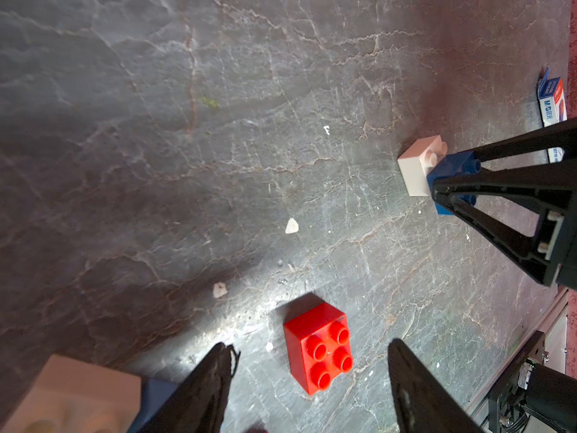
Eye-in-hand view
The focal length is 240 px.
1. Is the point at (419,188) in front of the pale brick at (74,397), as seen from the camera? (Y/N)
N
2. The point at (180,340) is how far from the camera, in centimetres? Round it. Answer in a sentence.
From where the picture was taken, the point at (180,340) is about 11 centimetres away.
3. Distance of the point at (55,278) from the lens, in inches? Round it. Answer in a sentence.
The point at (55,278) appears at a camera distance of 4 inches.
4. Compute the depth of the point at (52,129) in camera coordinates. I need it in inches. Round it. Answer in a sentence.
Along the camera's viewing axis, the point at (52,129) is 4 inches out.
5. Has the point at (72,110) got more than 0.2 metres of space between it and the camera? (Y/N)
N
